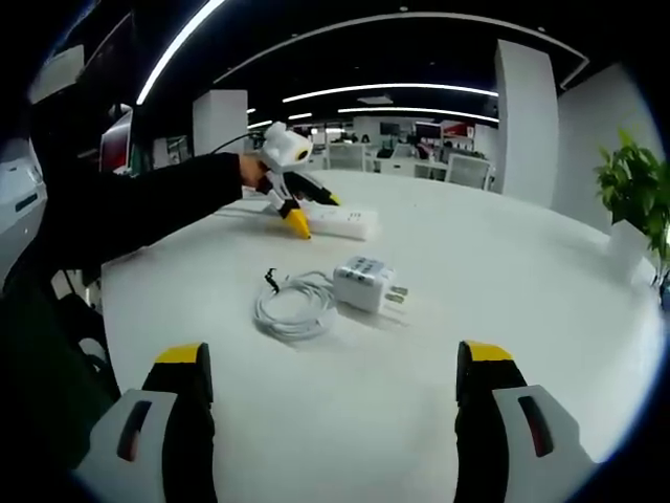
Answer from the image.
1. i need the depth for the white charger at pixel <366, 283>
0.183 m.
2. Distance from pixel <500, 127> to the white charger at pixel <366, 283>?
3.473 m.
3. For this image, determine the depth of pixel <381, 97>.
4.036 m.
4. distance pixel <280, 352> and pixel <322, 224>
0.245 m.
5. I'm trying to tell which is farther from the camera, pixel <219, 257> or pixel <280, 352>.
Pixel <219, 257>.
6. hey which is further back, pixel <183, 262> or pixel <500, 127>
Pixel <500, 127>.
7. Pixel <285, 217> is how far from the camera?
0.367 m.
